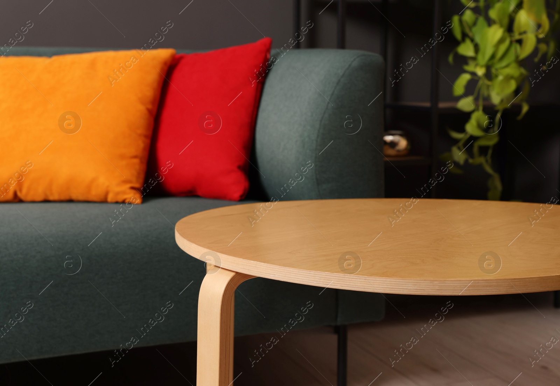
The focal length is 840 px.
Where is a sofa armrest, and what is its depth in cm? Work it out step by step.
Position in the image: (321, 125)
Opposite edges: (310, 198), (332, 50)
Size in pixels = sqrt((332 - 310)^2 + (198 - 50)^2) = 150 px
True size: about 36.8 cm
Distance = focal length * true size / size in pixels = 840 * 36.8 / 150 = 206.1 cm
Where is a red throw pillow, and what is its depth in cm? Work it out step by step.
Position in the image: (208, 123)
Opposite edges: (182, 195), (235, 46)
Size in pixels = sqrt((235 - 182)^2 + (195 - 46)^2) = 158 px
True size: about 40.7 cm
Distance = focal length * true size / size in pixels = 840 * 40.7 / 158 = 216.4 cm
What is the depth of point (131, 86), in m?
2.173
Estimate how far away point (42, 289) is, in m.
1.843
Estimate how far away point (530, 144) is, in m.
3.125
